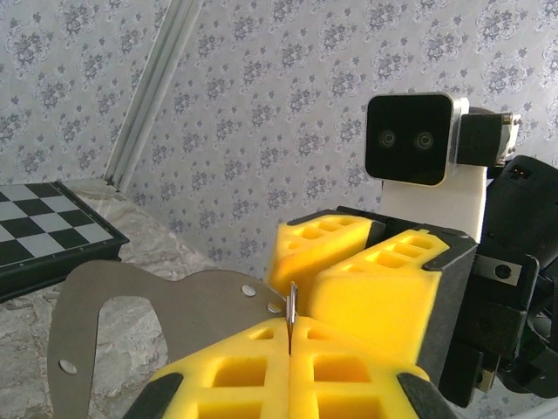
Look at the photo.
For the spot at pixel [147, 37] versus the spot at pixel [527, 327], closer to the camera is the spot at pixel [527, 327].
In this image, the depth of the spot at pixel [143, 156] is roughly 803 mm.
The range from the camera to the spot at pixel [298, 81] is 667 mm.
